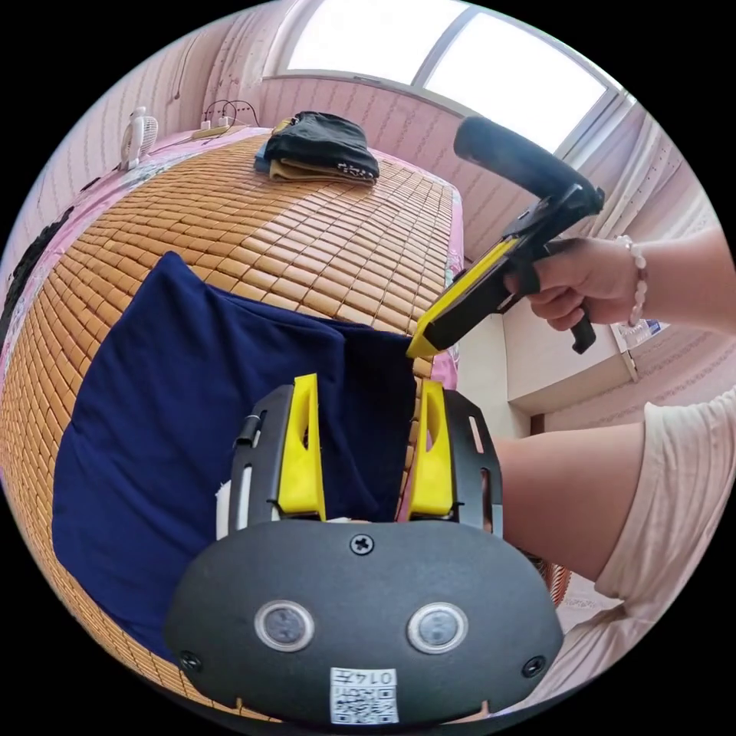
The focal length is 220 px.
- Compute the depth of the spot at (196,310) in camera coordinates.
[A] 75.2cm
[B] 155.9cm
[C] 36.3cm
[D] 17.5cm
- D
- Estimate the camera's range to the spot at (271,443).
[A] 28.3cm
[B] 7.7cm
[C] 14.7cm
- B
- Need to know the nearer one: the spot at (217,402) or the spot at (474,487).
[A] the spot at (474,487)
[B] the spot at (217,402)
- A
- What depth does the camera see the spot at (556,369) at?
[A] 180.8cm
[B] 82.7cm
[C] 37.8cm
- B
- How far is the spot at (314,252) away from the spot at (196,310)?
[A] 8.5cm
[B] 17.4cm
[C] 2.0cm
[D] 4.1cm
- B
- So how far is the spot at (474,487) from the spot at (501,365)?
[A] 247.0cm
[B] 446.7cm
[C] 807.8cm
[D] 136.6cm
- D
